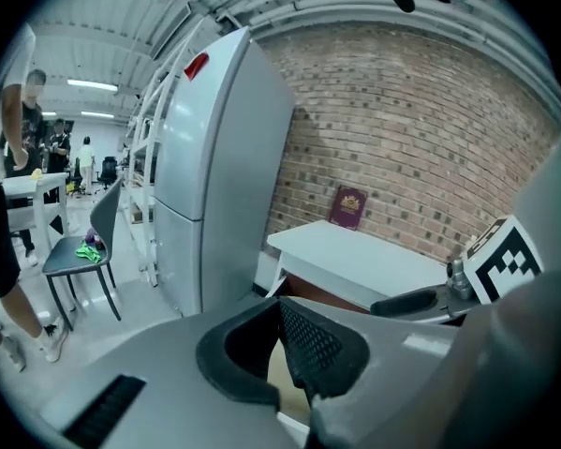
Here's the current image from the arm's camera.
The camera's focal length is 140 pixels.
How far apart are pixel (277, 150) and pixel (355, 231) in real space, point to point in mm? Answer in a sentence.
The estimated distance from pixel (355, 231) to pixel (277, 150) is 656 mm.
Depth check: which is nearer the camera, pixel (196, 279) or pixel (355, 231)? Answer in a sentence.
Between pixel (196, 279) and pixel (355, 231), the lens is nearest to pixel (196, 279).
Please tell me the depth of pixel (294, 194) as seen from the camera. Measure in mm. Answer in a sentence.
The estimated depth of pixel (294, 194) from the camera is 928 mm.
